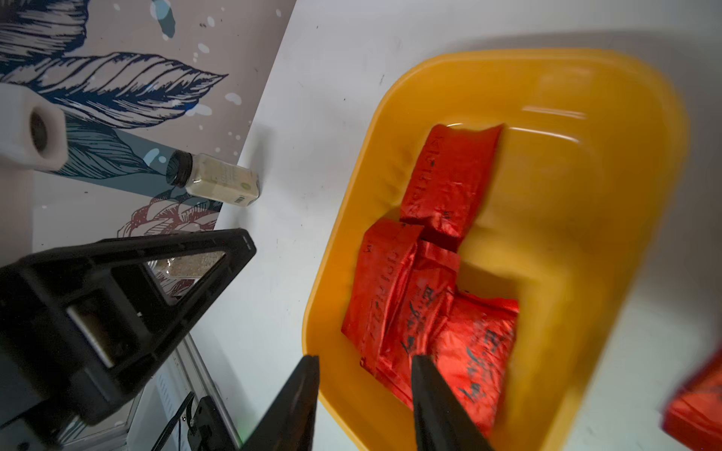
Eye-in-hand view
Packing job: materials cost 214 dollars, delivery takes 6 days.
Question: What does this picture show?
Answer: A yellow container holding several shiny red packets sits on a white surface, with dark gripper parts in the foreground.

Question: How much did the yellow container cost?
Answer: Can't tell from the photo.

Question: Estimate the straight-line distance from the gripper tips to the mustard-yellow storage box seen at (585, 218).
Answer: ~0.170 metres

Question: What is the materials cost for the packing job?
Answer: The materials cost 214 dollars.

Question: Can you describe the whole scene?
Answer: A yellow container with red packets inside rests on a white surface, and more red is visible at the right edge. Black gripper parts reach in from the left and bottom. In the upper left there is a small bottle with a dark cap near a surface patterned with large leaves or feathers.

